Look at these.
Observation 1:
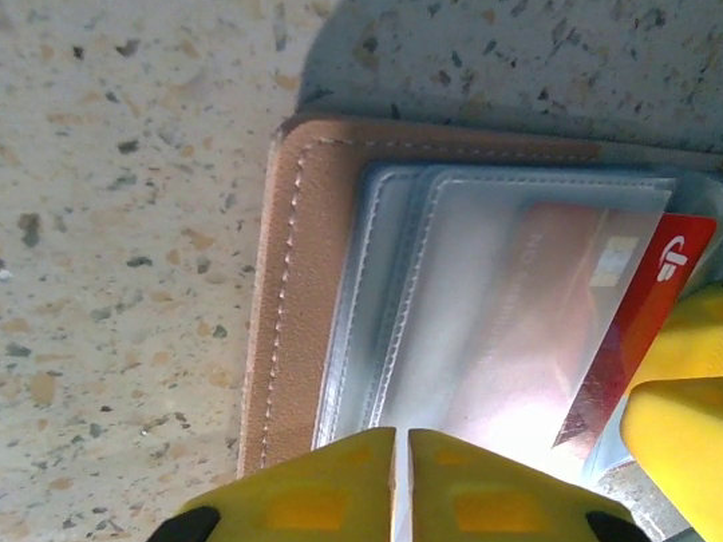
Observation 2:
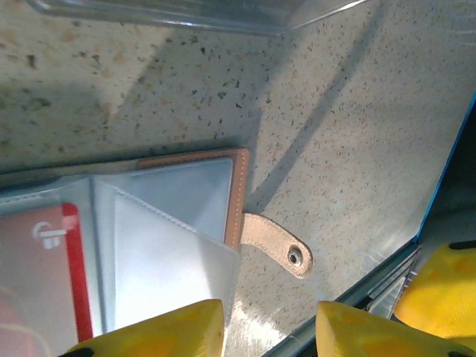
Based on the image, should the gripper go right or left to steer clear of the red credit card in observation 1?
left
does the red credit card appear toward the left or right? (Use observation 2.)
left
